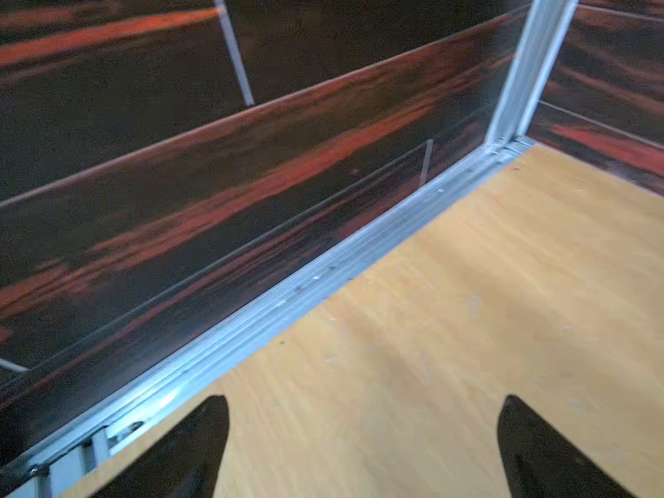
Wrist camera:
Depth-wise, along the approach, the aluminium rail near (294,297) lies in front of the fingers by 19.0 centimetres.
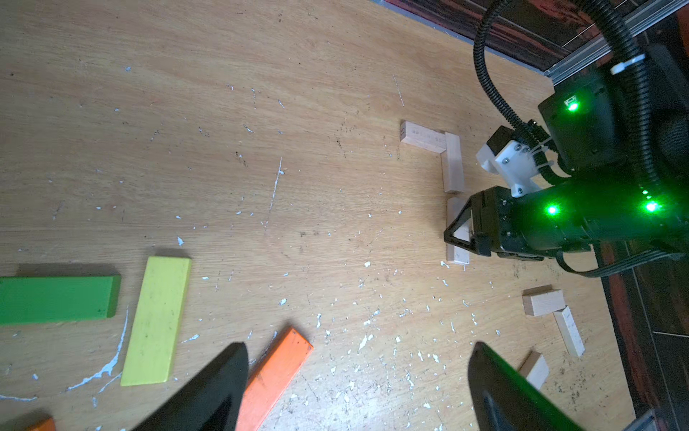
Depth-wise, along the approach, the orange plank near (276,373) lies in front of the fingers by 7.3 centimetres.
